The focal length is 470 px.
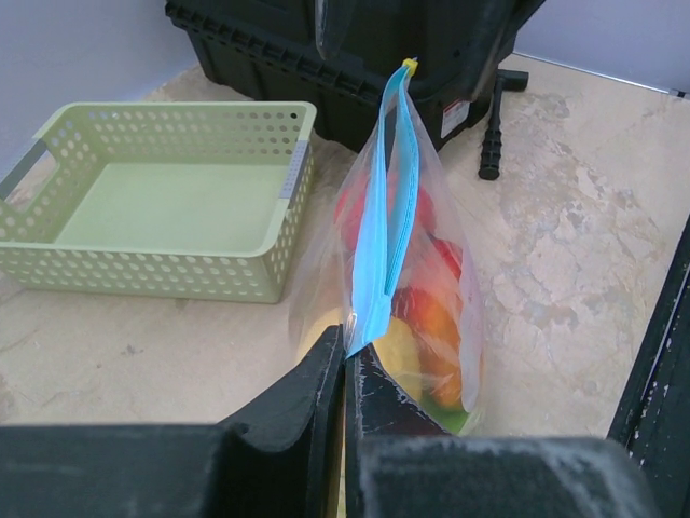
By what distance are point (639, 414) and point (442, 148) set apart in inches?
13.67

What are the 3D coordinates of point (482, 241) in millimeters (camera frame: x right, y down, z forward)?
(138, -18, 459)

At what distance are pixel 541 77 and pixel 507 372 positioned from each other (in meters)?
0.45

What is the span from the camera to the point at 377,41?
0.42 metres

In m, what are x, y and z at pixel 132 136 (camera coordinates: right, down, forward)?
(-0.249, -0.143, 0.557)

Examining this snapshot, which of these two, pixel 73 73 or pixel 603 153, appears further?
pixel 73 73

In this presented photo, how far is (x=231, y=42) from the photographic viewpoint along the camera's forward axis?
546mm

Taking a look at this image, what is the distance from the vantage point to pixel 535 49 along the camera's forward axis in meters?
0.70

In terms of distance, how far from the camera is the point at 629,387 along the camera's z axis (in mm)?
352

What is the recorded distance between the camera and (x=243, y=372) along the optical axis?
39.8 centimetres

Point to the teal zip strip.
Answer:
(383,216)

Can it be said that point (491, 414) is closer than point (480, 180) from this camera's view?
Yes

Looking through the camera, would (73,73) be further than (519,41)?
No

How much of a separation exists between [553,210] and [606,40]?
0.34 meters

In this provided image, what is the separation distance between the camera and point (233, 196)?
20.99 inches

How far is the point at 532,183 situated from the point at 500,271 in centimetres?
13.0

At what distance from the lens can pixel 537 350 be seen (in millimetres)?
382

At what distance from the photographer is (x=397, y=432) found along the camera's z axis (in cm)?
7.3
